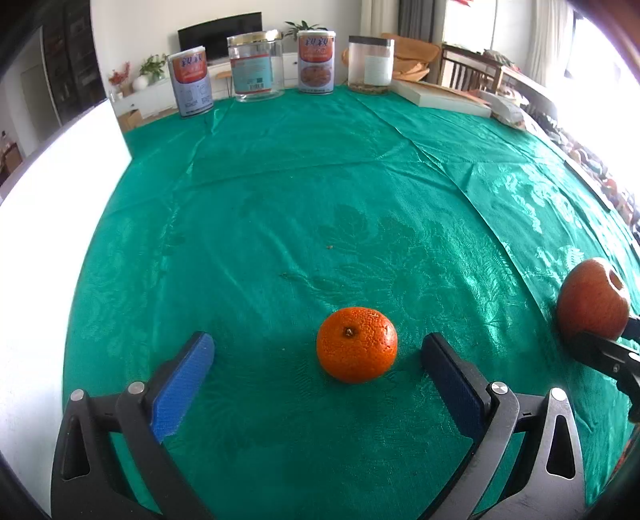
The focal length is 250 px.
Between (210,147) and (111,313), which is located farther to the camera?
(210,147)

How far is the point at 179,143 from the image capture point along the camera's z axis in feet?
0.816

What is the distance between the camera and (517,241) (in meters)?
0.153

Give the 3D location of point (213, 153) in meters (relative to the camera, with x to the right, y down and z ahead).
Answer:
(-0.108, -0.116, 0.223)

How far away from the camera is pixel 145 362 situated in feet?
0.333

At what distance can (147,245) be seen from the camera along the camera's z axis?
0.490 feet

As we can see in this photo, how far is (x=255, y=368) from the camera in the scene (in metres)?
0.105

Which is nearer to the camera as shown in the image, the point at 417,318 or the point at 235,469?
the point at 235,469

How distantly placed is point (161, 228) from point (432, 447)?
0.717ft

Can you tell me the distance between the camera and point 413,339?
11.3 centimetres

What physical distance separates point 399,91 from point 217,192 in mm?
411

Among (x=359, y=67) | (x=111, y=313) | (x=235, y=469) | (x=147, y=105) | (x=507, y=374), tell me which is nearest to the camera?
(x=235, y=469)

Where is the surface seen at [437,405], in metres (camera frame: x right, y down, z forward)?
(0.056, 0.066, 0.092)

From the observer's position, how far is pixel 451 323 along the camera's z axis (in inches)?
4.62

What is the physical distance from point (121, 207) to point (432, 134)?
36.4cm

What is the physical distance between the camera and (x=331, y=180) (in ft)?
0.616

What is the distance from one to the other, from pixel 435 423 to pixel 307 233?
0.426ft

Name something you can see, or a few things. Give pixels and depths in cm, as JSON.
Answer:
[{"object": "orange", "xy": [357, 344], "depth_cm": 8.9}]
